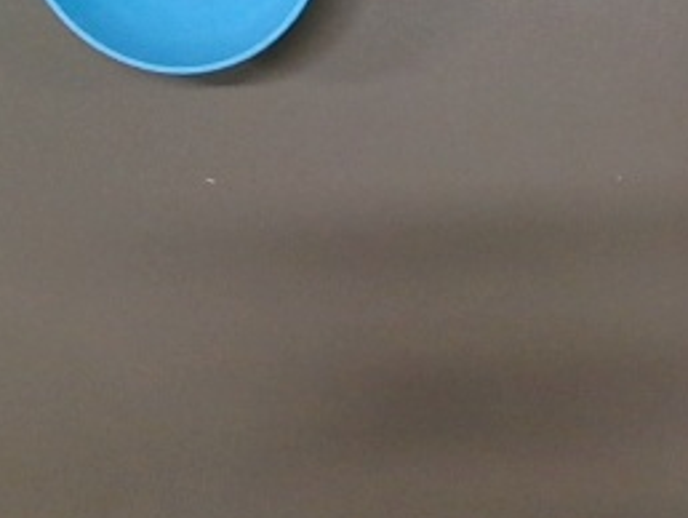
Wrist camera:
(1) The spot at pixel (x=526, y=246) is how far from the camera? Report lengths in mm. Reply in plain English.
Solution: The spot at pixel (x=526, y=246) sits 520 mm from the camera.
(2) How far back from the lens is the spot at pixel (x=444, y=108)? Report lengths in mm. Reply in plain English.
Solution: The distance between the lens and the spot at pixel (x=444, y=108) is 511 mm.
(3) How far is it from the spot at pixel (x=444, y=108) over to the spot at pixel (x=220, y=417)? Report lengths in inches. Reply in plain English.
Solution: A string stretched from the spot at pixel (x=444, y=108) to the spot at pixel (x=220, y=417) would measure 8.0 in.
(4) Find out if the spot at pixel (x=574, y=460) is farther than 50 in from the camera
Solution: No.
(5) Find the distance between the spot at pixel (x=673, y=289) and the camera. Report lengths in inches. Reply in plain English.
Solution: From the viewpoint of this photo, the spot at pixel (x=673, y=289) is 20.2 in away.
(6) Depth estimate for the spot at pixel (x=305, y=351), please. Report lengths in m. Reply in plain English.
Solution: From where the picture was taken, the spot at pixel (x=305, y=351) is about 0.554 m away.
